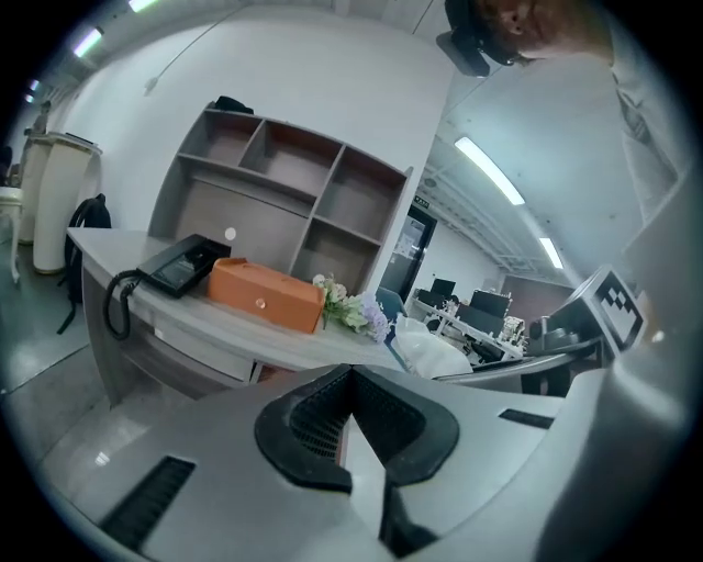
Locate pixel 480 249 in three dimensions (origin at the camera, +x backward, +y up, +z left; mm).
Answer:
(-4141, 931, -3743)

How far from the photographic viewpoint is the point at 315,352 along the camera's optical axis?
289mm

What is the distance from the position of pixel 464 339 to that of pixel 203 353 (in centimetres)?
336.3

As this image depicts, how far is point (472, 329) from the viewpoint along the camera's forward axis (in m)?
2.039

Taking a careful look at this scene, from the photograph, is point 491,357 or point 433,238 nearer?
point 491,357

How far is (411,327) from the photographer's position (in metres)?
0.142

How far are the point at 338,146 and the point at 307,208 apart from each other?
0.875 feet

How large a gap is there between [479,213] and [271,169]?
372.9 centimetres

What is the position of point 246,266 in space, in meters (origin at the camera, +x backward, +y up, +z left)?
(-0.367, 0.037, 0.261)

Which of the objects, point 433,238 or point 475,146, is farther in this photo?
point 433,238

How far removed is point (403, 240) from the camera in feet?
12.795

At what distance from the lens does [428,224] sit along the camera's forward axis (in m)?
3.901

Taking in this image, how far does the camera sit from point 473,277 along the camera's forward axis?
13.913ft

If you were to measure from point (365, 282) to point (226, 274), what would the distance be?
43.4 cm

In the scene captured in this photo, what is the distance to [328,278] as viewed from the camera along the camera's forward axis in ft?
2.228

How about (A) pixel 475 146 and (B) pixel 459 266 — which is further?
(B) pixel 459 266

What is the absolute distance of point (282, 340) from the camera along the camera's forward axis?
0.281 metres

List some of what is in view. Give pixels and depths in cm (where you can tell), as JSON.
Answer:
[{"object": "orange box", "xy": [269, 295], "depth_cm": 31.8}, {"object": "paper", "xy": [435, 352], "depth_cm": 12.3}, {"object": "curved desk", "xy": [209, 329], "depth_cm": 20.8}, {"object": "black phone", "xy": [175, 265]}]
